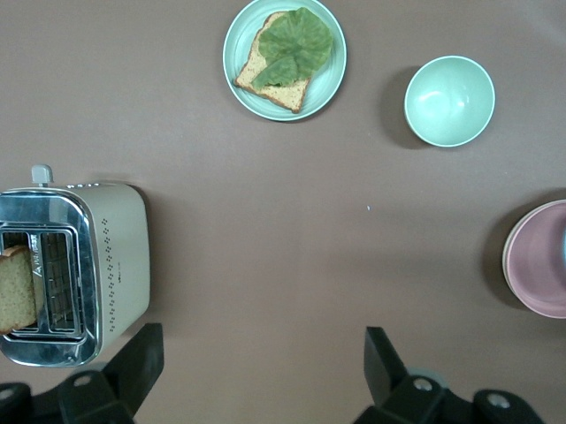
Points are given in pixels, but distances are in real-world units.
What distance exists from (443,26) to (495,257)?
0.397 metres

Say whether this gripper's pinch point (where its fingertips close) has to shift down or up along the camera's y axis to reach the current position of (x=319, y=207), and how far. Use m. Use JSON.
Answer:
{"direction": "up", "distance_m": 0.077}

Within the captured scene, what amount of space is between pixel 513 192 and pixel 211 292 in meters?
0.556

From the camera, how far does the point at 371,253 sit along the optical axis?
0.605 meters

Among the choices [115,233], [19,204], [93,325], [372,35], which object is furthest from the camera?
[372,35]

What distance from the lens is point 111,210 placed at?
49.6cm

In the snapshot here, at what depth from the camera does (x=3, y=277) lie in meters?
0.427

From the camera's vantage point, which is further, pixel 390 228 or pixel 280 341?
pixel 280 341

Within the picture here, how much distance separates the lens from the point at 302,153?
1.927ft

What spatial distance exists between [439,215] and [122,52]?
612 millimetres

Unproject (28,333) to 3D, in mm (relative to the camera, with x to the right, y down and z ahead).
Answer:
(-351, 161, 465)

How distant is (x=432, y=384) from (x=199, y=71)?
59.0 cm

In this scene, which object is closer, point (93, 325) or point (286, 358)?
point (93, 325)

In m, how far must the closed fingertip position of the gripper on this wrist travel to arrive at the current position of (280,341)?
0.503

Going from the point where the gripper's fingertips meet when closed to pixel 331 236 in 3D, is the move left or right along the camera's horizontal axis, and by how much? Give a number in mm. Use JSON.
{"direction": "right", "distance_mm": 90}

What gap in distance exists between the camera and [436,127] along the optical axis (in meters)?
0.555

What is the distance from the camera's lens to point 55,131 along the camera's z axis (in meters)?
0.603

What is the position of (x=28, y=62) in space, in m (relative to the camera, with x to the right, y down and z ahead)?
(-0.445, -0.266, 0.589)

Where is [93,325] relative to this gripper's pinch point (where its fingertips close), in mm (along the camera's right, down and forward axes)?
(-252, 88, 300)

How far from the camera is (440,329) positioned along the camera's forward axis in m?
0.617

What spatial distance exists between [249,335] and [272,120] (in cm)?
39.2

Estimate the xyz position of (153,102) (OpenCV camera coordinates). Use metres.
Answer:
(-0.228, -0.196, 0.588)

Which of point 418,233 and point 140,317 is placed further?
point 140,317

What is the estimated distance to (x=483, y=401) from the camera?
0.097 meters

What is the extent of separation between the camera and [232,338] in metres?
0.641

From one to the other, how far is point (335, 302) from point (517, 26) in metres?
0.544

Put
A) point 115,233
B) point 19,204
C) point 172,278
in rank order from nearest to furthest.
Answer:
1. point 19,204
2. point 115,233
3. point 172,278
